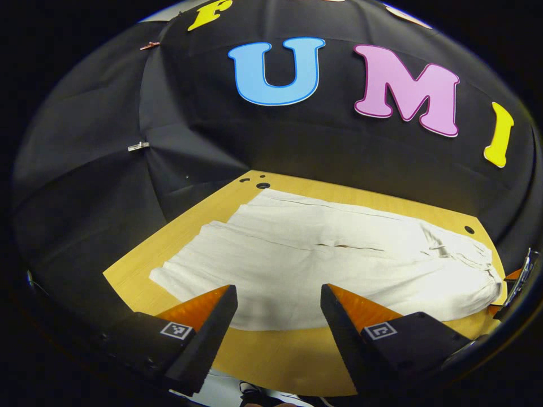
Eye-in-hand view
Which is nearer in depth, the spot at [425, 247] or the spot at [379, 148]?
the spot at [425, 247]
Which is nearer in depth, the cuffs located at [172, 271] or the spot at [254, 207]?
the cuffs located at [172, 271]
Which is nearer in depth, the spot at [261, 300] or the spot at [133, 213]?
the spot at [261, 300]
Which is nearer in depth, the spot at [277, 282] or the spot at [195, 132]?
the spot at [277, 282]
